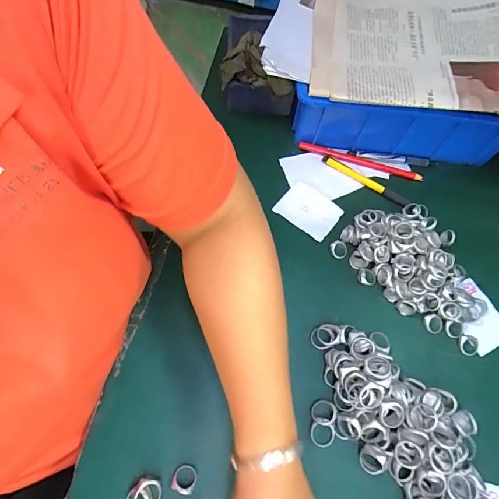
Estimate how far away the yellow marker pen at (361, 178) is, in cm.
45.0
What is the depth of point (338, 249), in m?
0.400
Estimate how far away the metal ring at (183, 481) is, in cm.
29.2
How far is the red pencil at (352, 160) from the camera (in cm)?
46.5
